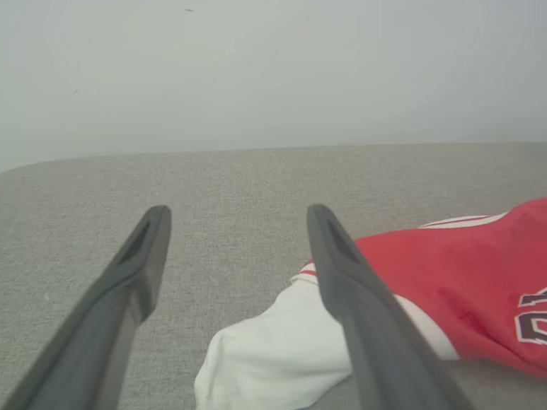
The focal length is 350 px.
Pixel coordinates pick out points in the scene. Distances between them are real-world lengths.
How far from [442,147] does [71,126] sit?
0.60m

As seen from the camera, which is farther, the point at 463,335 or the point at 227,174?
the point at 227,174

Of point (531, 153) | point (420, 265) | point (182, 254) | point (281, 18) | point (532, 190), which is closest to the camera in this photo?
point (420, 265)

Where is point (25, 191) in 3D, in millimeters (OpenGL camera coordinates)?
(-286, 16, -377)

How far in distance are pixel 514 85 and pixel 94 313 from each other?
76.7 cm

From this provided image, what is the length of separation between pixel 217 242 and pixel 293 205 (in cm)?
8.8

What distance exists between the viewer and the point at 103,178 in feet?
1.31

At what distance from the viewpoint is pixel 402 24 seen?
551 millimetres

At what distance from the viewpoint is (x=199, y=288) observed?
0.26 m

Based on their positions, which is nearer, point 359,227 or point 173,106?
point 359,227

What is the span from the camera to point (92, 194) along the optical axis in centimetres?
36.6

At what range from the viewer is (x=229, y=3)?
51.0 cm

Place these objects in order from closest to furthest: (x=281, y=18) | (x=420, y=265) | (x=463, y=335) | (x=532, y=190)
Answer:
(x=463, y=335) < (x=420, y=265) < (x=532, y=190) < (x=281, y=18)

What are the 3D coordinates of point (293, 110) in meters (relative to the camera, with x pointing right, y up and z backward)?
(0.034, 0.168, -0.613)

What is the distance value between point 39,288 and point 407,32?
607 mm

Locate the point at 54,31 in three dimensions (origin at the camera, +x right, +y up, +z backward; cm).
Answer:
(-34.4, 27.4, -50.5)

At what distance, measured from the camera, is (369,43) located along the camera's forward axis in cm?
56.3

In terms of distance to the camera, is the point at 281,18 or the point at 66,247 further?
the point at 281,18

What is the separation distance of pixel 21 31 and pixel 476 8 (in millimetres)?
722

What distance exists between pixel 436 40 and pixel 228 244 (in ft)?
1.68

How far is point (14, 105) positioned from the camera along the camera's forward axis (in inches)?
22.10

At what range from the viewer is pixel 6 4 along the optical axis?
0.48 metres

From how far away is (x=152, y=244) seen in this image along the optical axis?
85 millimetres
